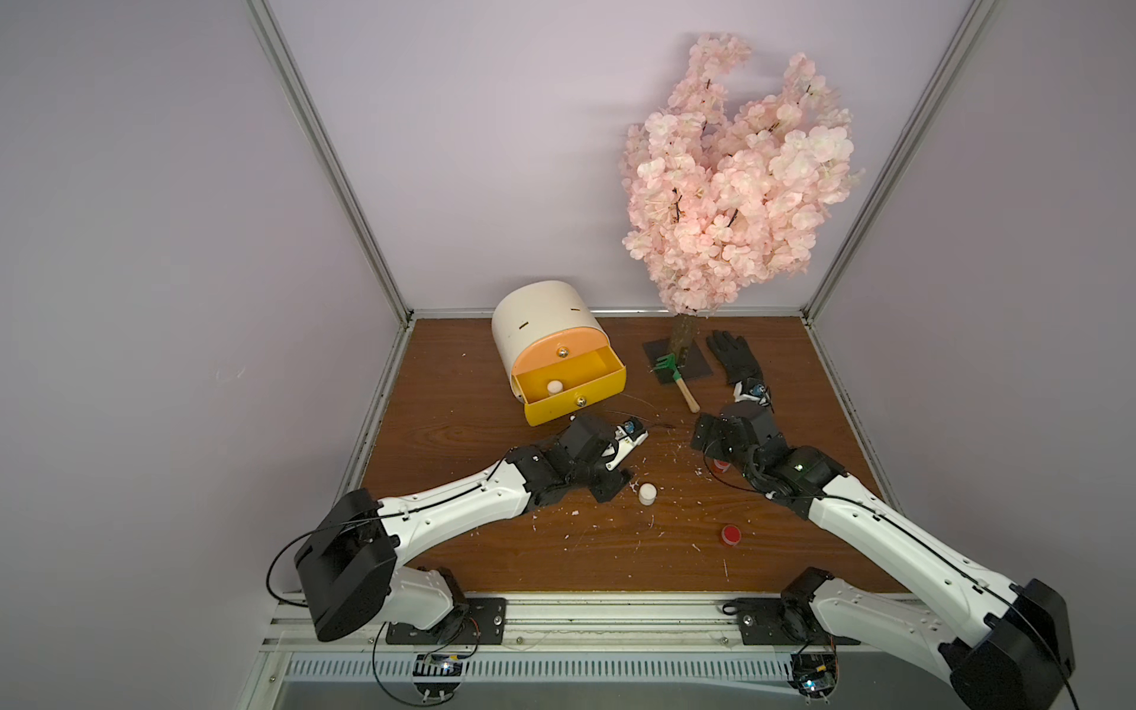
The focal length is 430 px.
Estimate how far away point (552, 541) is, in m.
0.843
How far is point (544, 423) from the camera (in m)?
0.886
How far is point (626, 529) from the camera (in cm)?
85.2
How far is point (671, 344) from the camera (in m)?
1.067
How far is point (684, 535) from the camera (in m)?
0.842
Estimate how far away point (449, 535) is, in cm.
49.7
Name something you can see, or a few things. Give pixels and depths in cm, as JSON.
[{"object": "white paint can", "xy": [648, 493], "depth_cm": 86.6}, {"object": "black tree base plate", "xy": [693, 365], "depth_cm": 110.5}, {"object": "red paint can", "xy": [731, 533], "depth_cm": 81.4}]
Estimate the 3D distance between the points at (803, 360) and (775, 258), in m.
0.511
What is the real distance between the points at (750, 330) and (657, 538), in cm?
63.8
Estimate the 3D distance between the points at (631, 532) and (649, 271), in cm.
50.9
